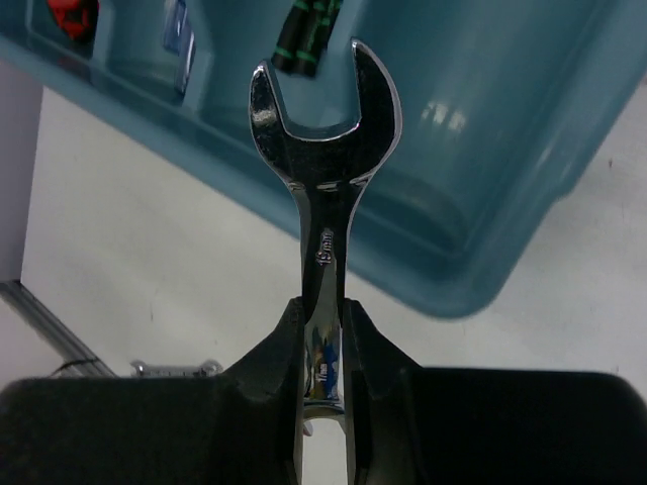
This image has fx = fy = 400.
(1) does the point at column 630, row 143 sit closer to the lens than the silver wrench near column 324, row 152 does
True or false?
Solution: false
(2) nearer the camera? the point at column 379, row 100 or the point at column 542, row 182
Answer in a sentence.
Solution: Comparing the point at column 379, row 100 with the point at column 542, row 182, the nearer to the camera is the point at column 379, row 100.
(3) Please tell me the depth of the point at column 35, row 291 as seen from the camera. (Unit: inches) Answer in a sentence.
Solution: The camera is separated from the point at column 35, row 291 by 22.1 inches.
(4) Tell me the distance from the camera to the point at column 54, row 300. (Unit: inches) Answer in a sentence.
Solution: The point at column 54, row 300 sits 21.4 inches from the camera.
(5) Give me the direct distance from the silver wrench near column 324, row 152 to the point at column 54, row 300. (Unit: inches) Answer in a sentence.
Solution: Measured in 3D, the distance from the silver wrench near column 324, row 152 to the point at column 54, row 300 is 23.2 inches.
